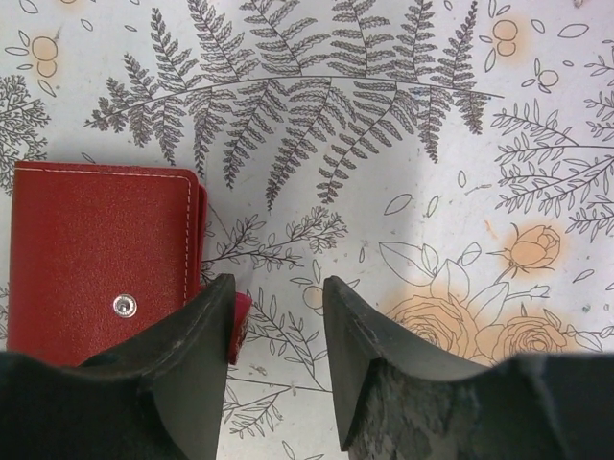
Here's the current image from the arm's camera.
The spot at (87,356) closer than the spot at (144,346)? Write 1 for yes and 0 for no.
0
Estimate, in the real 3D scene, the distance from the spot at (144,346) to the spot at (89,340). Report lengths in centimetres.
approximately 8.6cm
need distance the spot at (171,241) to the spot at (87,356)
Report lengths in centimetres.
approximately 5.5cm
